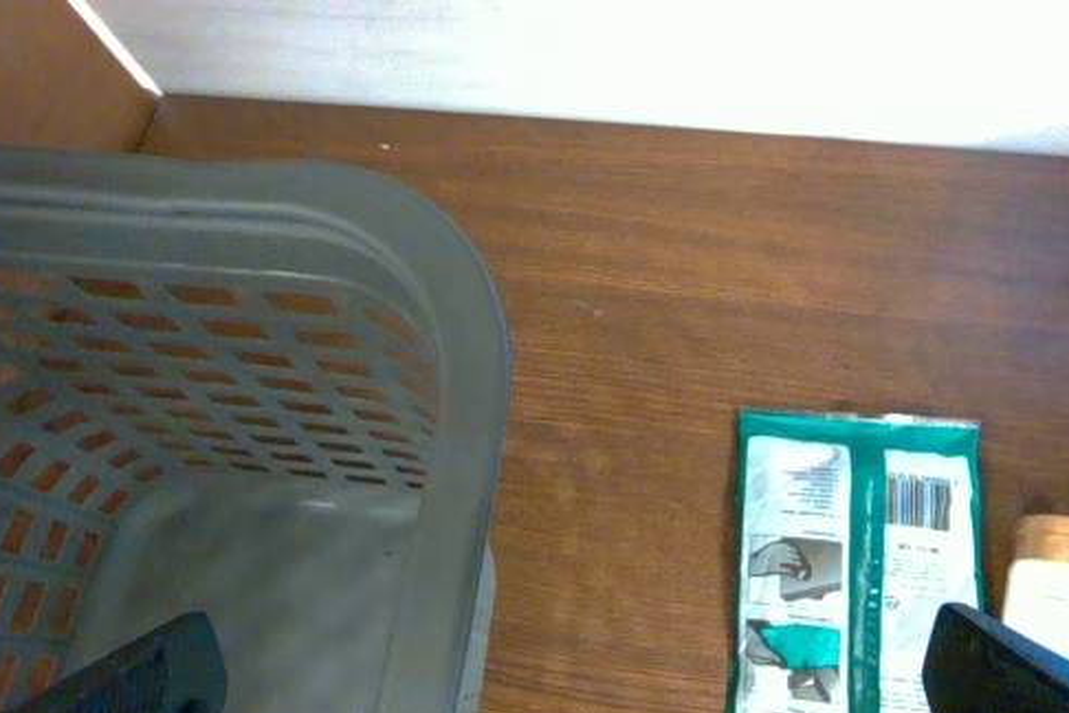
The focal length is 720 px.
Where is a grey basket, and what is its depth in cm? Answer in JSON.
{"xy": [192, 342], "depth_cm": 27.3}
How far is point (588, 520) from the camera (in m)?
0.446
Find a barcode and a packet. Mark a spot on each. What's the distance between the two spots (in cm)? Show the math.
Barcode: at (920, 494), depth ≈ 41.7 cm
Packet: at (863, 505), depth ≈ 41.9 cm
Gap in the image plane ≈ 3.4 cm
Depth gap = 41.9 − 41.7 = 0.2 cm
Distance = √(gap in the image plane² + depth gap²) = √(3.4² + 0.2²) = 3.4 cm
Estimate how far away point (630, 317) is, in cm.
49.8
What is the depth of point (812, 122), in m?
0.537
